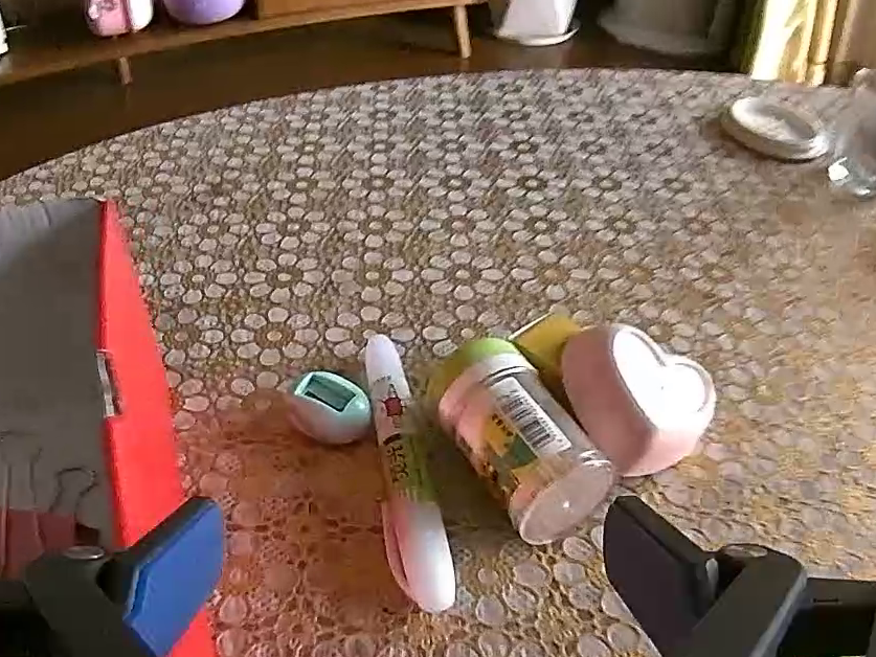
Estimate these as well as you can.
**Which way does the small teal egg-shaped gadget at (x=328, y=406) slide in the picture if it's pulled toward the pink binder clip at (x=27, y=521), right or left?**
left

**In a left-right mirrored copy of this photo, which side shows the pink binder clip at (x=27, y=521), right or left?**
right

